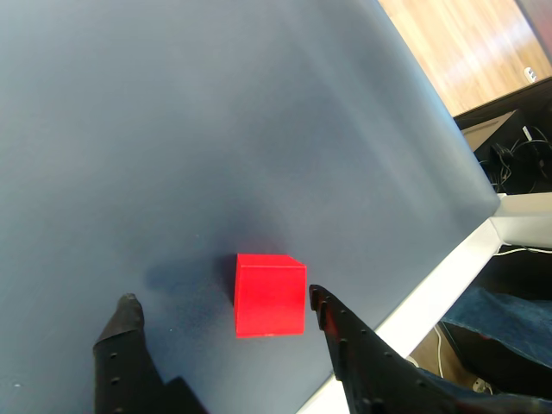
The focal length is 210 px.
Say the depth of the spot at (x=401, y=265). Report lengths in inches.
Roughly 6.9 inches

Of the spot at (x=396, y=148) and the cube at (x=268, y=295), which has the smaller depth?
The cube at (x=268, y=295)

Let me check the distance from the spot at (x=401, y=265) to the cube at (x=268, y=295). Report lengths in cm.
Roughly 12.8 centimetres

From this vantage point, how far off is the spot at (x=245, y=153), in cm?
Roughly 14.1 centimetres

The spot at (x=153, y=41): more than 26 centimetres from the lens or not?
No

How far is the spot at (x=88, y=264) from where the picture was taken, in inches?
Roughly 4.8 inches

